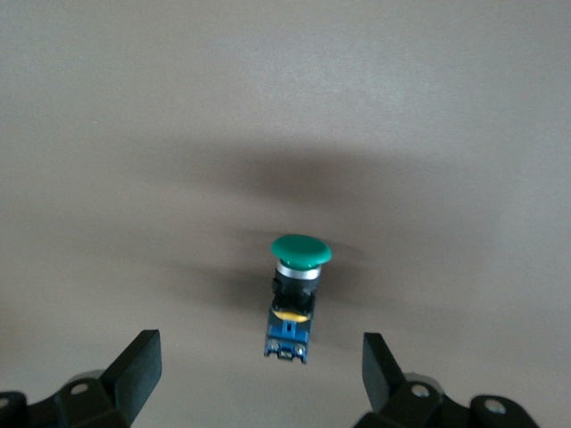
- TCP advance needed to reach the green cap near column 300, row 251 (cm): 5.4
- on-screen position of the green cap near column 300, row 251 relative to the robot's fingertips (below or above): above
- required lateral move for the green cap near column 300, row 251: right
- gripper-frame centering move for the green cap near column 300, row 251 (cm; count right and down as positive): (1.9, -3.1)
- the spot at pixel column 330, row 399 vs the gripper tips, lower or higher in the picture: lower
